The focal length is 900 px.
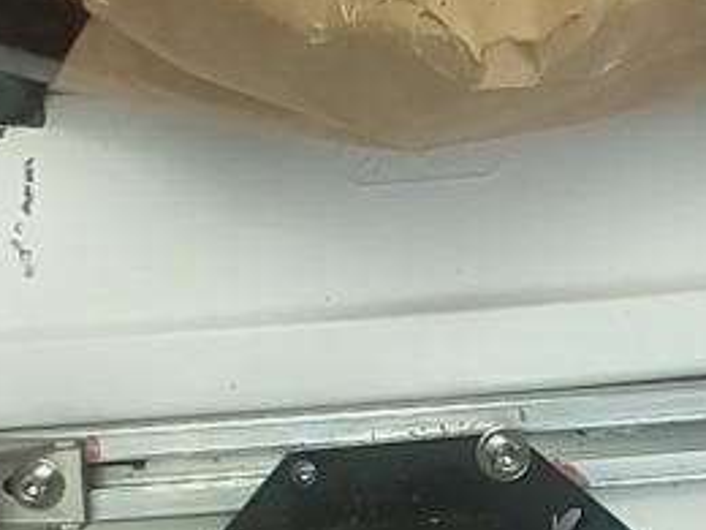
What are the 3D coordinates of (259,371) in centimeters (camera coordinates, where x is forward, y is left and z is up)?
(27.3, 2.9, -3.2)

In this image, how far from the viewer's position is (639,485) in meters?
0.276

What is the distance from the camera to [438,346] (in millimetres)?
275

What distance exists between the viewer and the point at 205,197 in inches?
10.90

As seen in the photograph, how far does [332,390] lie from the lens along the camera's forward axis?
0.898 feet

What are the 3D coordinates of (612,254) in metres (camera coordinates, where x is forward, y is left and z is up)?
(0.278, -0.079, 0.004)

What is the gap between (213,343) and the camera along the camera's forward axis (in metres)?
0.273

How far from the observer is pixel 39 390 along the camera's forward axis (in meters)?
0.272

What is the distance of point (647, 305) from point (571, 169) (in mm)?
47

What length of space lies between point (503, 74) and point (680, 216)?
0.483ft

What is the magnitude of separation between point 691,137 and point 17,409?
22.4 centimetres

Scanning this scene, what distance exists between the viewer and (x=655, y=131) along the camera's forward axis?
10.99 inches

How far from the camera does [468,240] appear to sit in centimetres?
27.7

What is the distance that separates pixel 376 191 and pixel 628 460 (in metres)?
0.114

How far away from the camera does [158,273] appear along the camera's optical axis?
27.5cm

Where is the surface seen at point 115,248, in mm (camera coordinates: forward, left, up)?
(276, 73, 6)

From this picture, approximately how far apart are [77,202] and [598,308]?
163mm
